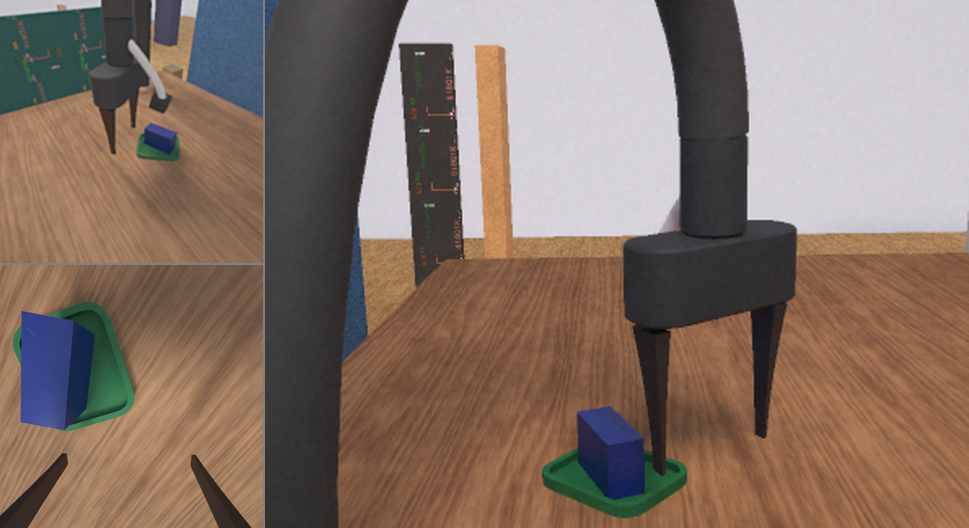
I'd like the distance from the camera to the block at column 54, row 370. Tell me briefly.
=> The distance between the lens and the block at column 54, row 370 is 9.7 cm.
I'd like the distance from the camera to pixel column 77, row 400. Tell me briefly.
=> The distance between the lens and pixel column 77, row 400 is 12.2 cm.
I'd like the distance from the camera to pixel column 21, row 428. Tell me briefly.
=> The distance between the lens and pixel column 21, row 428 is 16.4 cm.
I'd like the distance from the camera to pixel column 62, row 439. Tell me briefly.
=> The distance between the lens and pixel column 62, row 439 is 16.6 cm.
